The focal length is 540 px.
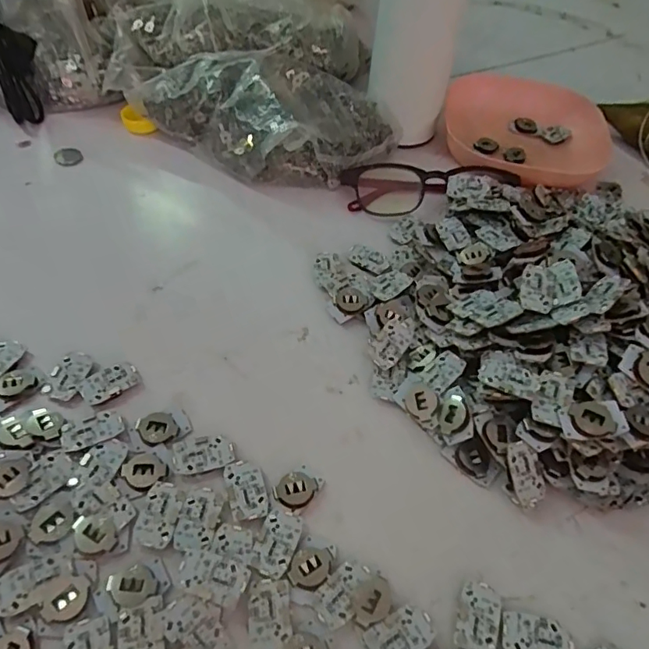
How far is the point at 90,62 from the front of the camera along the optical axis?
0.439m

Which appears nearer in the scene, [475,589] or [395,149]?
[475,589]

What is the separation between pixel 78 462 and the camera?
0.265 m

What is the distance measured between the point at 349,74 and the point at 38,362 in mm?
351

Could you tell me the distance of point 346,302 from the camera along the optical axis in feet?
1.101

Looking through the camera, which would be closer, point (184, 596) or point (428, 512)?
point (184, 596)

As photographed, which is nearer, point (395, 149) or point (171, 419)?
point (171, 419)

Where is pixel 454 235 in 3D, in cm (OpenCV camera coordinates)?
(9.1, -6.2, 37.5)

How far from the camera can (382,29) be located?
406 millimetres

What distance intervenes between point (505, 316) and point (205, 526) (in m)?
0.190

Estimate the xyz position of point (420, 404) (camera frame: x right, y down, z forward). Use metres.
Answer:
(0.052, 0.043, 0.290)

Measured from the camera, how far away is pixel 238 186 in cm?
41.8

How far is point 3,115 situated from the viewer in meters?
0.452

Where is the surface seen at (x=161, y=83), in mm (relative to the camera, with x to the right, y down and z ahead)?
(-126, -187, 420)

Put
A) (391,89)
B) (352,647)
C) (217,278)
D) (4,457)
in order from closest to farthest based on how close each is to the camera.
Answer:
(352,647) → (4,457) → (217,278) → (391,89)

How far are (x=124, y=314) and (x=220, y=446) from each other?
0.112 meters

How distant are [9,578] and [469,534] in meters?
0.206

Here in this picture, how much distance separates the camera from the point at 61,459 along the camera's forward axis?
264mm

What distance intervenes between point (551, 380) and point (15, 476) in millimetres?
266

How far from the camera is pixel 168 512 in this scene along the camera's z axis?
253 mm

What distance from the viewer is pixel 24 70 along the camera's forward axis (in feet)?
1.589

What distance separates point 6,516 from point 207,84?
0.317m

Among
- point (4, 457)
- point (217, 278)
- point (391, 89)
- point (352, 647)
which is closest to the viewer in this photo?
point (352, 647)
